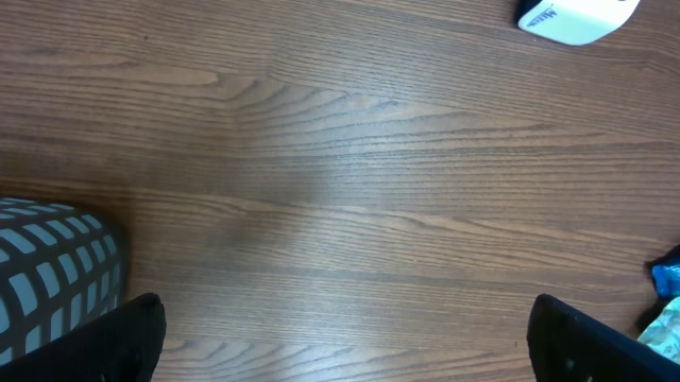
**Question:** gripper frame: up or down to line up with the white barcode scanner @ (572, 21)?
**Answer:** Up.

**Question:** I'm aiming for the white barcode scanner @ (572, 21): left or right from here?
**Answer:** Right.

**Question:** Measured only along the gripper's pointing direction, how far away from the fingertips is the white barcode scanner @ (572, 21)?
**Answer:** ~12.3 inches.

